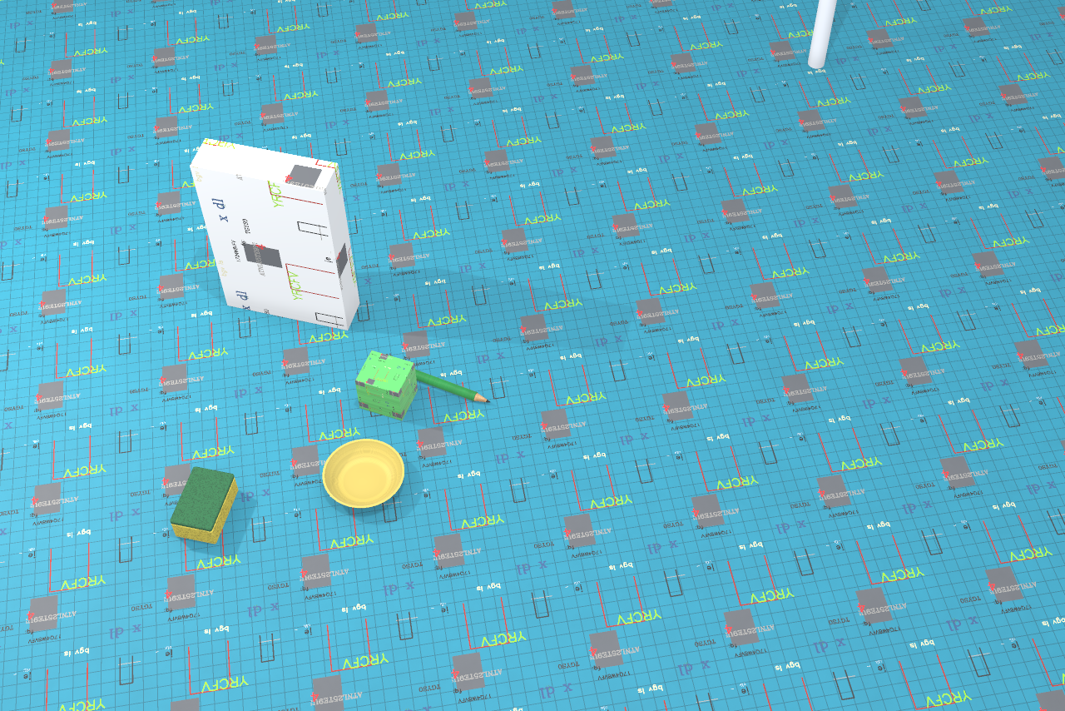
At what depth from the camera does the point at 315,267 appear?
6.727 feet

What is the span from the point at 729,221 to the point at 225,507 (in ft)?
2.908

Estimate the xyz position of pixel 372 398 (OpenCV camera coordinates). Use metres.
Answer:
(-0.222, 0.059, 2.032)

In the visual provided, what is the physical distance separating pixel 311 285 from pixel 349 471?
11.03 inches

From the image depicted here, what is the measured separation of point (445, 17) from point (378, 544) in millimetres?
1059

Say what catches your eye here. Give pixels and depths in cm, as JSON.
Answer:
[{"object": "marker", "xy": [449, 386], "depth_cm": 207.0}]

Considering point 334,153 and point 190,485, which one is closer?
point 190,485

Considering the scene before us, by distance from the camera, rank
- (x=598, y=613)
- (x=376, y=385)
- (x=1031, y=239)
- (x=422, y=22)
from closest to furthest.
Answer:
1. (x=598, y=613)
2. (x=376, y=385)
3. (x=1031, y=239)
4. (x=422, y=22)

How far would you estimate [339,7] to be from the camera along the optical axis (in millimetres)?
2594

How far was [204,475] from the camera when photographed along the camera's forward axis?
6.403 feet

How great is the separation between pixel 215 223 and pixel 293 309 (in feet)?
0.603

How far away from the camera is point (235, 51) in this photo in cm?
252.5

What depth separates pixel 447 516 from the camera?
1956 mm

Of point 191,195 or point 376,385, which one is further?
point 191,195

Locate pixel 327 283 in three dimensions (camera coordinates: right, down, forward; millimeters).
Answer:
(-290, -102, 2072)

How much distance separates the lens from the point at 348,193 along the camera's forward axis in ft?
7.605

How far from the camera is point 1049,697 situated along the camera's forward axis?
70.63 inches

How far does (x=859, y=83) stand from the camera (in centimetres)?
246.4
